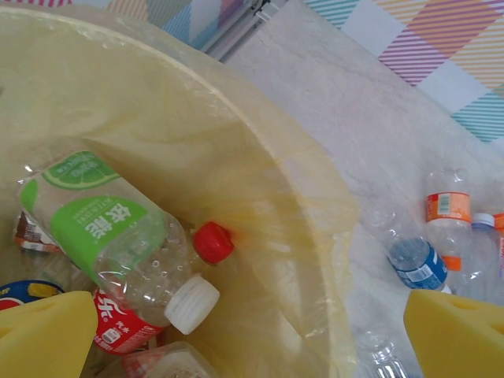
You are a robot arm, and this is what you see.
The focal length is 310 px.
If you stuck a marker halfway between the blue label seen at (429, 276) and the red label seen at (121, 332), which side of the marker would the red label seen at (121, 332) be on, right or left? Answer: left
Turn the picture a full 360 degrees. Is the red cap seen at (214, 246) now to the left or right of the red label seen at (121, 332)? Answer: right
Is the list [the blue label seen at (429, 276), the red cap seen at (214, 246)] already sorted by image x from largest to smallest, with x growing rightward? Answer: yes
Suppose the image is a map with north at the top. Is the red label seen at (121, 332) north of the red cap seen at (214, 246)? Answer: no
